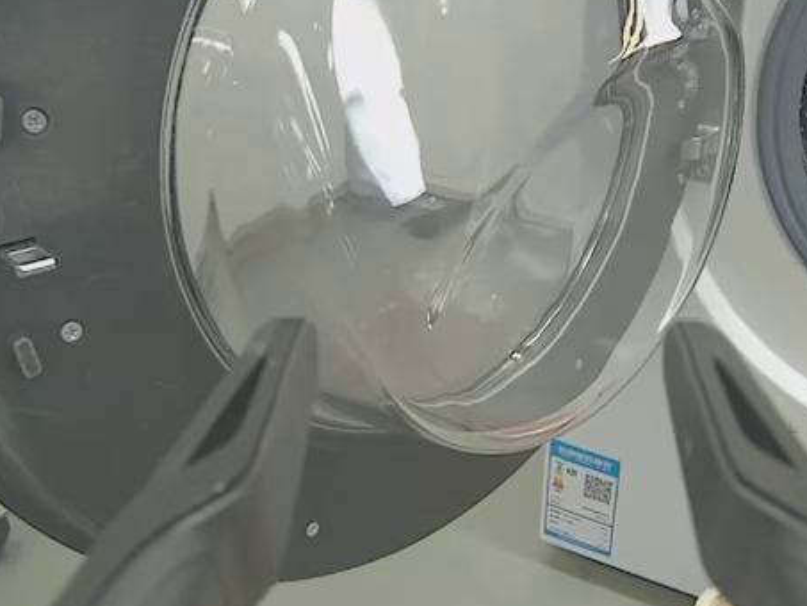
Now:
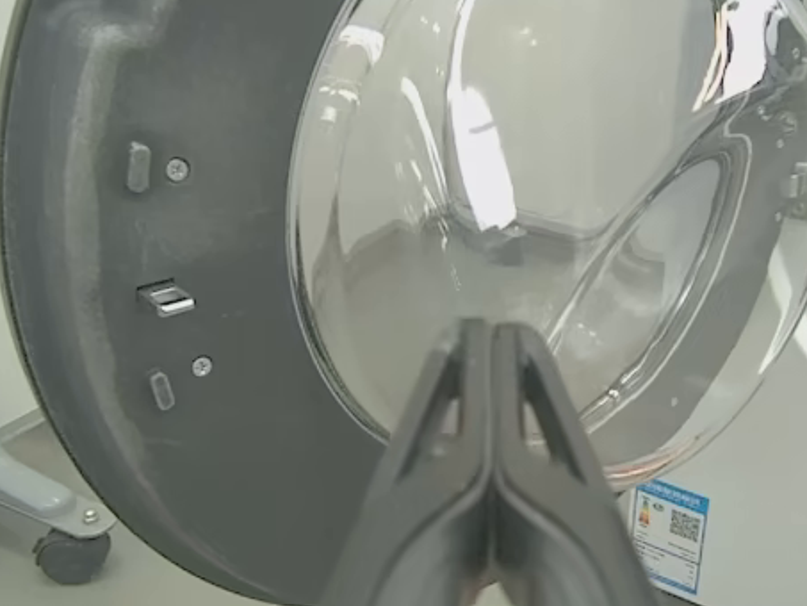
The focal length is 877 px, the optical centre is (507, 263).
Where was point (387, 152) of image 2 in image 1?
[266, 109]
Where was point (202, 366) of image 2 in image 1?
[72, 331]
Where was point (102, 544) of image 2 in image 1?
[0, 529]
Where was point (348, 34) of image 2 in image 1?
out of view
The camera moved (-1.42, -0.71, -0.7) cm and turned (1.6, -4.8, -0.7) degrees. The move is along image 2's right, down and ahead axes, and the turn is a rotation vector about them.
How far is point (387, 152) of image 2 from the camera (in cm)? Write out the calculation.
In image 1: (266, 109)
Lens distortion: small
Without the rotation = (266, 109) rotated by (-1.6, 4.8, 0.7) degrees = (346, 134)
Disparity in x = 346 - 387 = -41 px
Pixels from centre = 346 - 507 = -161 px
Depth = (focal length * move right - pixels from centre * move ahead) / disparity = (877 * (-1.42) - (-161) * (-0.7)) / (-41) = (-1245.34 - 112.7) / (-41) = -1358.04 / (-41) = 33.1 cm
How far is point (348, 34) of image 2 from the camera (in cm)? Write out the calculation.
In image 1: out of view, so can't triangulate
Depth by eye: about 31.9 cm
